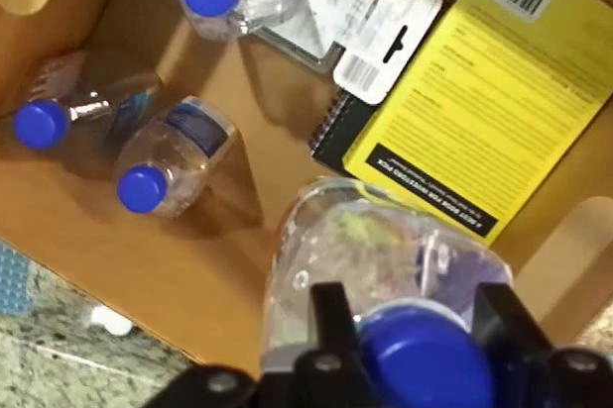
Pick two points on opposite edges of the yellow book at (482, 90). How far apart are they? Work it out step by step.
Real size ≈ 13.9 cm
Endpoints: (420, 47), (566, 149)
Apparent size = √((566 − 420)² + (149 − 47)²) = 178 px
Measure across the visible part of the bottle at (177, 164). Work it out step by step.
Real size ≈ 6.1 cm
Endpoints: (136, 133), (204, 184)
Apparent size = √((204 − 136)² + (184 − 133)²) = 85 px
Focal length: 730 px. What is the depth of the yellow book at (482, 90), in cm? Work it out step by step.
Distance from the camera = focal length × real size / apparent size = 730 × 13.9 / 178 = 57.0 cm
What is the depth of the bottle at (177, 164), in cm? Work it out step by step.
Distance from the camera = focal length × real size / apparent size = 730 × 6.1 / 85 = 52.4 cm
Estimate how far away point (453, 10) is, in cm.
54.4
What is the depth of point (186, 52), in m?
0.623
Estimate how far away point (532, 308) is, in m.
0.451
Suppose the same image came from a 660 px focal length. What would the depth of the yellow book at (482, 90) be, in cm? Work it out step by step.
Distance from the camera = focal length × real size / apparent size = 660 × 13.9 / 178 = 51.5 cm
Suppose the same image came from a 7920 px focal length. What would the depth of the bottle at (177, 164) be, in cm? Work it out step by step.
Distance from the camera = focal length × real size / apparent size = 7920 × 6.1 / 85 = 568.4 cm
